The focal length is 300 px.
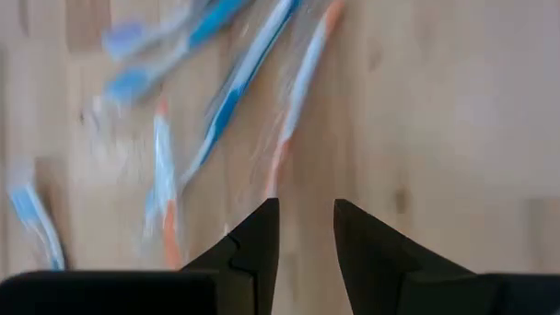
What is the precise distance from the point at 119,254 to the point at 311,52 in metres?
0.191

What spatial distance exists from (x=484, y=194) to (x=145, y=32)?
0.218m

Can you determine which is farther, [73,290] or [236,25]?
[236,25]

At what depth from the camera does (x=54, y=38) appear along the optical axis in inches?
9.38

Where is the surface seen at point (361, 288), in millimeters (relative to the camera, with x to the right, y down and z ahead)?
(21, 35, 78)

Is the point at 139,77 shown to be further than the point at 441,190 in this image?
Yes

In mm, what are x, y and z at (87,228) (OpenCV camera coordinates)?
(-147, 54, 224)

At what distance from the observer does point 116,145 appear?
0.706 feet

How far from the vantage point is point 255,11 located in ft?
0.595

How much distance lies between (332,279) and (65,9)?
0.920ft

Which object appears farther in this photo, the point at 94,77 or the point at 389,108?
the point at 94,77

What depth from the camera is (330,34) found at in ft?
0.546

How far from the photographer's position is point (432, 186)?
0.149m

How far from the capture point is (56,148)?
0.774 feet

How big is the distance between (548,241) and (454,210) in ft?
0.128

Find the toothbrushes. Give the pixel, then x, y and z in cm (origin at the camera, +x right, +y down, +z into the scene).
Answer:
[227, 107], at (-3.2, -3.1, 18.5)

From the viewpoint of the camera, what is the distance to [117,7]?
21.7cm

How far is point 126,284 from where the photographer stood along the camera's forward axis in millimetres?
35
